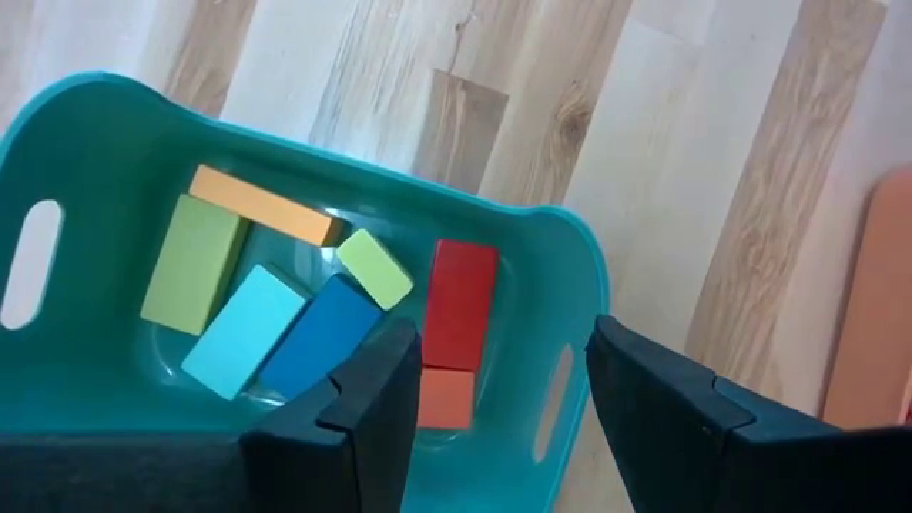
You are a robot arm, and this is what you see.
When the wrist drifts left in the image from above the red block at <463, 275>, is it going toward or away from the light green block at <201, 248>?

toward

With zero at the image's left edge, would a horizontal ruler reading at the orange block at <448, 385> exceed one at the light green block at <201, 248>?

yes

Should the operator aim the camera further right or left to push the teal tray at <103, 147> out of the frame sooner?

right

